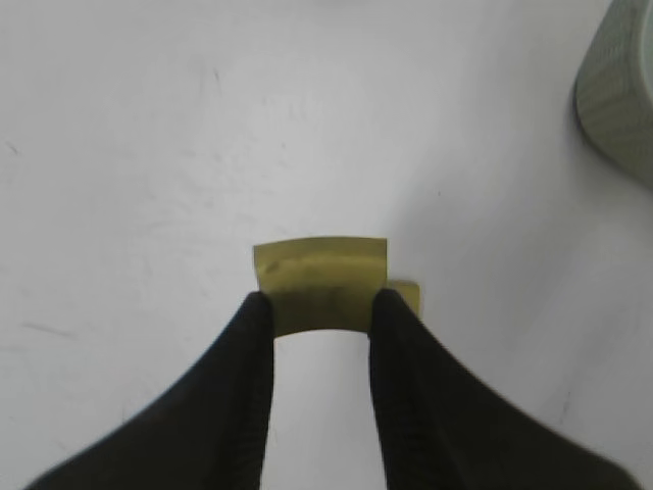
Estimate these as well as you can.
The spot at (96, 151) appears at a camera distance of 26.7 centimetres.
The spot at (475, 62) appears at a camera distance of 25.0 centimetres.
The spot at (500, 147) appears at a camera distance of 25.4 centimetres.
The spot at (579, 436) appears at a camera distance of 26.1 centimetres.
